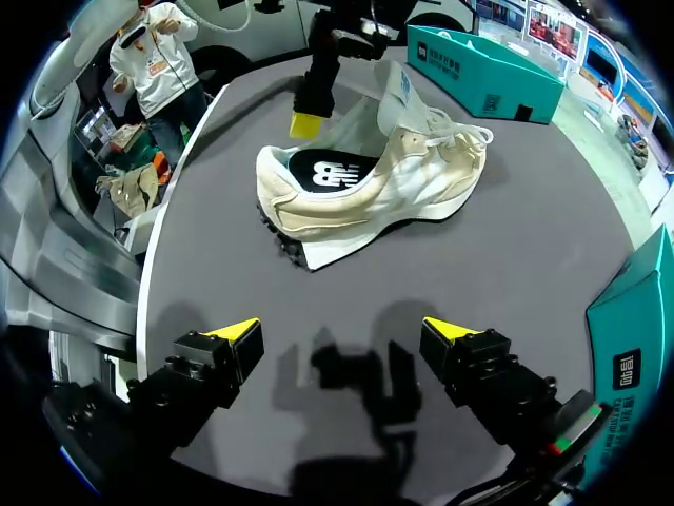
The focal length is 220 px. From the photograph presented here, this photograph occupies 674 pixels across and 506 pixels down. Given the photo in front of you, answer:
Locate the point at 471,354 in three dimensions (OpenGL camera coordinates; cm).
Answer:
(4.6, -4.0, -6.2)

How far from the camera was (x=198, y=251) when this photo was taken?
10.42 inches

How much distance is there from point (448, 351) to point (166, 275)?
351 millimetres

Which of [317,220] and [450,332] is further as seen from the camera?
[317,220]

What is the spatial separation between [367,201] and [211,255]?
21.5 cm

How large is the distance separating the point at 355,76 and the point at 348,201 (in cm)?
50.3

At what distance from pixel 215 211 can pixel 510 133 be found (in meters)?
0.555

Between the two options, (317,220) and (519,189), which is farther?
(519,189)

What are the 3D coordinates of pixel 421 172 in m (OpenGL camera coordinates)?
(0.072, 0.064, -0.186)

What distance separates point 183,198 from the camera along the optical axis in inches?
12.83

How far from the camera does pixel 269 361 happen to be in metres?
0.191

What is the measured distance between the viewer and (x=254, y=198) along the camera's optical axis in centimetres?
29.2

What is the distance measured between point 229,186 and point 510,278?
409 mm

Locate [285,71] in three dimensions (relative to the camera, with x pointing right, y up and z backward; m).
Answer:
(-0.189, 0.581, -0.575)

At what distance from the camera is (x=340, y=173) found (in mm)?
190

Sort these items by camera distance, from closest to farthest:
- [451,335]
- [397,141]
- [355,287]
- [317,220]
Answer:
[451,335], [397,141], [317,220], [355,287]

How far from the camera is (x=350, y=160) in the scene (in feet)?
0.665

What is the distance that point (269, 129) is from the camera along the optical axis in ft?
1.241

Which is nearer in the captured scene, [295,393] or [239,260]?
[295,393]

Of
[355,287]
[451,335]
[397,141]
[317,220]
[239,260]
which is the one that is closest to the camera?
[451,335]

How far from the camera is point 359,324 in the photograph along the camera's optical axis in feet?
0.656

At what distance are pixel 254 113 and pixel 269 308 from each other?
44.6 cm

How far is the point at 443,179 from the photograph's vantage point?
20.3 centimetres
